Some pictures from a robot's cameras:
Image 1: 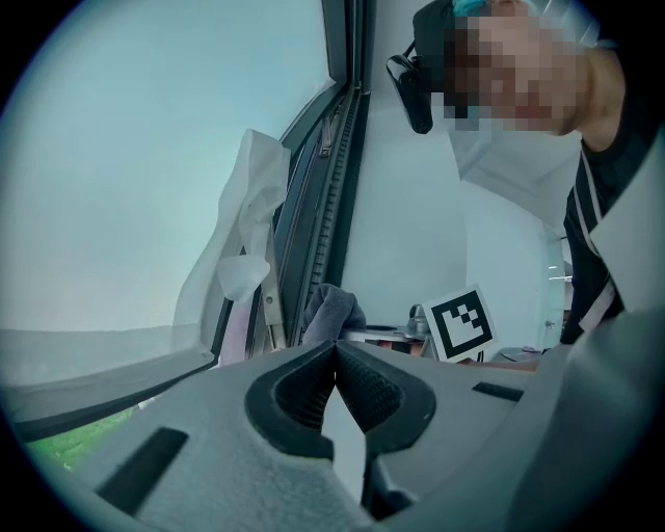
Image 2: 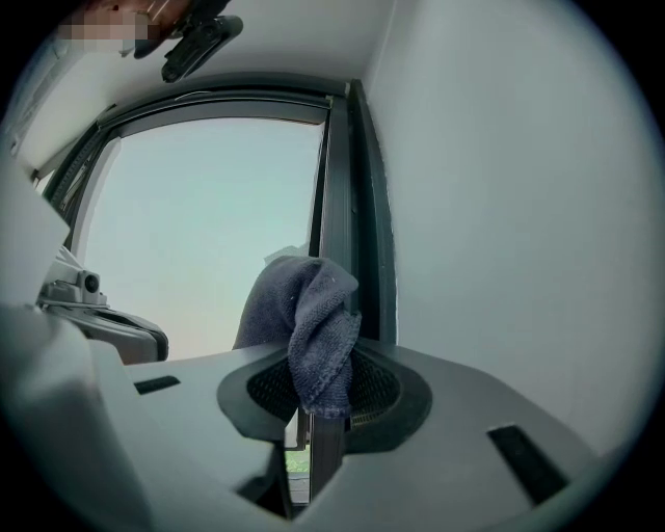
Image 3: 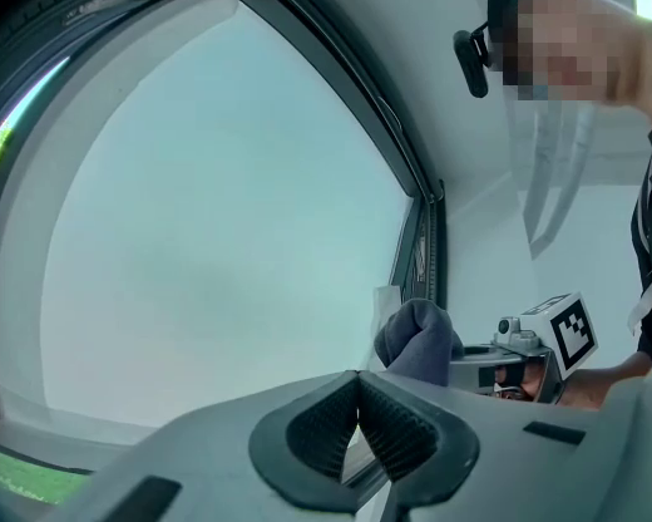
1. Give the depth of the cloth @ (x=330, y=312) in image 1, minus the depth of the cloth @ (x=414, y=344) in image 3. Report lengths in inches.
2.0 inches
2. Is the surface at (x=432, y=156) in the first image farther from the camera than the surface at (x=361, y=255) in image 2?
yes
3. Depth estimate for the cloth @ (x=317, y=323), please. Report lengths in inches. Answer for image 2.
3.1 inches
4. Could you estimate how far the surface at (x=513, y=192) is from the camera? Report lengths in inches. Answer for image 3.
17.1 inches
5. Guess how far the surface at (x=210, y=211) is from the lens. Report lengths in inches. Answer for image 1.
7.3 inches
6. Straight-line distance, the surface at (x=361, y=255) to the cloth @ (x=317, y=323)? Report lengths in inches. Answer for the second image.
3.6 inches
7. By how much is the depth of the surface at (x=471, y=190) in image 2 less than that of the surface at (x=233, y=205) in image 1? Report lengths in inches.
5.4 inches
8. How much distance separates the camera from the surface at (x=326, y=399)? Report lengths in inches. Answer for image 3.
2.8 inches
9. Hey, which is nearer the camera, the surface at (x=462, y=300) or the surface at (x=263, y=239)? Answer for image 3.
the surface at (x=263, y=239)
